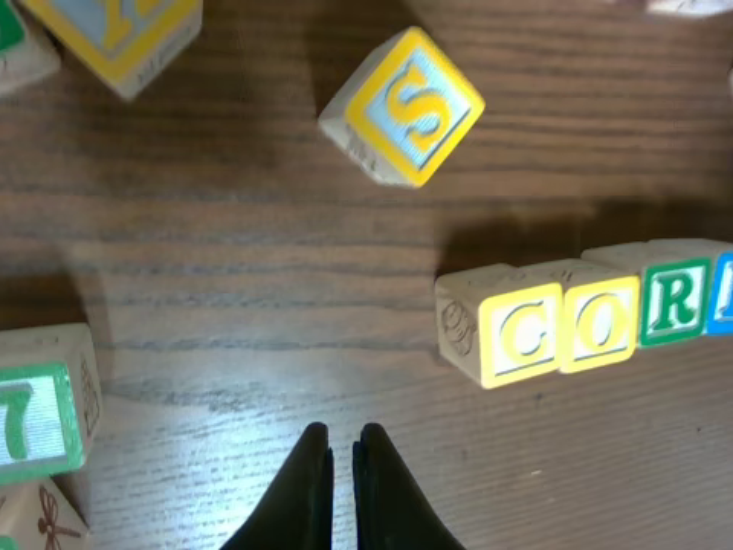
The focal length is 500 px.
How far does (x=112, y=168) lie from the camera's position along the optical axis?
0.446ft

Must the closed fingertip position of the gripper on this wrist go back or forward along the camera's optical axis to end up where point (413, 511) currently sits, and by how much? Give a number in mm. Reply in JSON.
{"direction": "back", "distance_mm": 34}

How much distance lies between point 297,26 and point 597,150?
0.118 metres

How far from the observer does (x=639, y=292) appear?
6.73 inches

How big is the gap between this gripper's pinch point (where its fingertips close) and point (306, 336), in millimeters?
74

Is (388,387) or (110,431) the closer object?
(110,431)

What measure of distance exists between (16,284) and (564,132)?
185 millimetres

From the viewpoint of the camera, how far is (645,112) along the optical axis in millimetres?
192

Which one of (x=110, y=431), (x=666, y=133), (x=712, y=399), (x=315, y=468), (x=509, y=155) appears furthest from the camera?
(x=712, y=399)

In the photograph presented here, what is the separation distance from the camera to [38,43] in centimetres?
10.6

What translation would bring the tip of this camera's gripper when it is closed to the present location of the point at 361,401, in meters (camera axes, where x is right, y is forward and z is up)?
(0.004, 0.084, -0.011)

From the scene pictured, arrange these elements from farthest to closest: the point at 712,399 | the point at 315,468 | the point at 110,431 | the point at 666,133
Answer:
the point at 712,399, the point at 666,133, the point at 110,431, the point at 315,468

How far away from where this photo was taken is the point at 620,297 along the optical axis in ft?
0.552

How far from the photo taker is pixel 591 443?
0.221 meters

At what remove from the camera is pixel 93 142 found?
0.133m

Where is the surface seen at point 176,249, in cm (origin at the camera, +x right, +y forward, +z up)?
(-5.7, 14.7, 0.8)

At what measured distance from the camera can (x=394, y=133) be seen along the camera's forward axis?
0.427 ft

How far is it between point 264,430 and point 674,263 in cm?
15.1

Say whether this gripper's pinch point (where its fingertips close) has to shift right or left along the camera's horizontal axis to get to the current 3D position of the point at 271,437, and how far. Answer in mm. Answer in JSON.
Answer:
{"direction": "left", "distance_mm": 27}

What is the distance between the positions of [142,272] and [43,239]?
0.091ft

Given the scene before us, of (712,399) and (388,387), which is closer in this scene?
(388,387)

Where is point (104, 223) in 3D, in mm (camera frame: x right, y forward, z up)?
(-75, 138, 15)

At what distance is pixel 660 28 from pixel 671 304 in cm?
10.1

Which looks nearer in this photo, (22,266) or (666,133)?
(22,266)

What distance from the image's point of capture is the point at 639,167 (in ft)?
0.646

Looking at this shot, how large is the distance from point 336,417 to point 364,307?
0.041m

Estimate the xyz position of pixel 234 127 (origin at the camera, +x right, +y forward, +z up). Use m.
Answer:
(-0.039, 0.145, 0.044)
